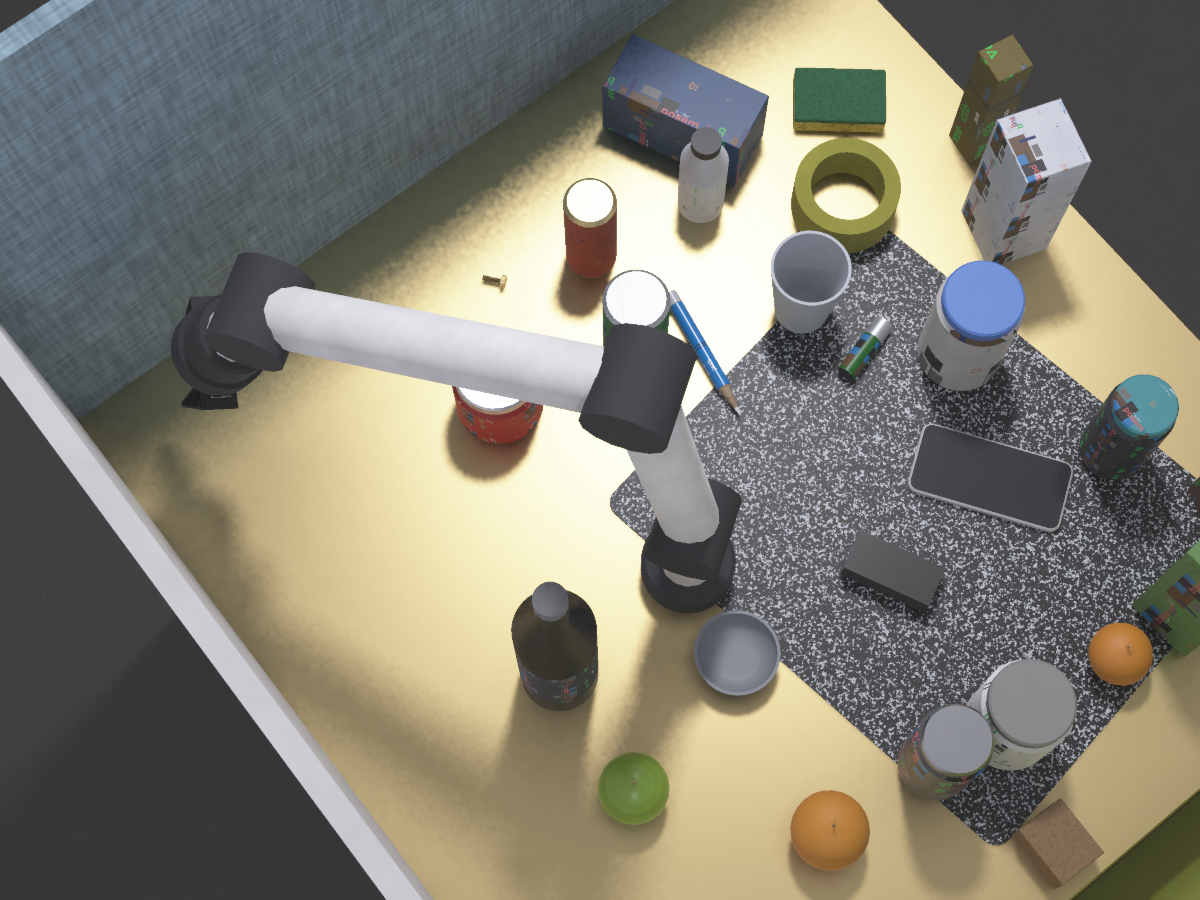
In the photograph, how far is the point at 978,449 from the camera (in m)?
1.98

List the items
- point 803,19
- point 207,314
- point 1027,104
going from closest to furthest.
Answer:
point 207,314 → point 803,19 → point 1027,104

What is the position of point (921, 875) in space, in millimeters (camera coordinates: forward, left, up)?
(1856, -303, -400)

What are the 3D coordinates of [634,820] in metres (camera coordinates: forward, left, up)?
(1.831, -0.032, -0.344)

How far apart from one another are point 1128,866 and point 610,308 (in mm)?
1048

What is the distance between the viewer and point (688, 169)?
1969mm

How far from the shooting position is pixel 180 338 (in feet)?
5.72

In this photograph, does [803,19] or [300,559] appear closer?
[300,559]

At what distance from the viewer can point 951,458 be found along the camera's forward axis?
197.2cm

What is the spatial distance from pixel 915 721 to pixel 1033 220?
50.8 centimetres

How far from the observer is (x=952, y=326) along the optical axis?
187.6 cm

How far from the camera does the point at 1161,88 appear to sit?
9.646 feet

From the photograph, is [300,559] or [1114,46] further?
[1114,46]

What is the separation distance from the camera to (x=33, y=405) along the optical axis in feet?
4.93

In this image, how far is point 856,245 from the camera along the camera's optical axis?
2034mm

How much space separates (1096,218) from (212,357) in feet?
5.25

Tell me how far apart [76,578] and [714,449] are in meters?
1.13
